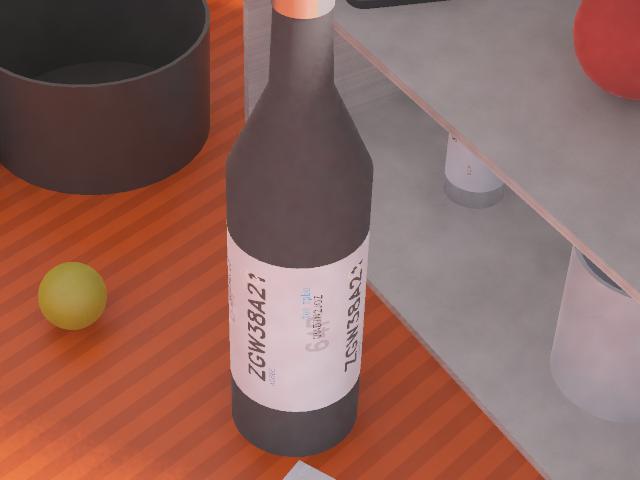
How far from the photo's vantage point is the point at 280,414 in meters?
0.764

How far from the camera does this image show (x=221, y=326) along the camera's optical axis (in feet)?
2.842

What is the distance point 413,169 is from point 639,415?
0.877ft

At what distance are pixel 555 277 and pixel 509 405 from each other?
0.398ft

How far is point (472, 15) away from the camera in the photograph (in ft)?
2.696

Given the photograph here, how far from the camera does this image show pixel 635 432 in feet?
2.627

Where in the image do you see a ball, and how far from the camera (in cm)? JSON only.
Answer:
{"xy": [72, 295], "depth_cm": 83.2}

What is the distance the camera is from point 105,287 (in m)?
0.854

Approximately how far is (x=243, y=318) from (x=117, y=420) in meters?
0.127

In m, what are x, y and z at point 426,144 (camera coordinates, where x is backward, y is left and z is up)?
(-1.004, -0.079, 0.071)

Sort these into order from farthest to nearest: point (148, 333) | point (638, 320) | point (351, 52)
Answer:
point (351, 52), point (148, 333), point (638, 320)

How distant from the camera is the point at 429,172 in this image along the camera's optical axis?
979 millimetres

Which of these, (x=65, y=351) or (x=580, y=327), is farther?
(x=65, y=351)

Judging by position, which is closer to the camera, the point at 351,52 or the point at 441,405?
the point at 441,405

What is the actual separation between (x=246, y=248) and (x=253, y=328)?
0.182 ft

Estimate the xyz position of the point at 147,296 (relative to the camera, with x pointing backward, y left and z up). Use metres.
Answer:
(-0.885, 0.113, -0.037)

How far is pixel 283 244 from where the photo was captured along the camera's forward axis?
26.71 inches

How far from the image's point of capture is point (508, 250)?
3.013 feet
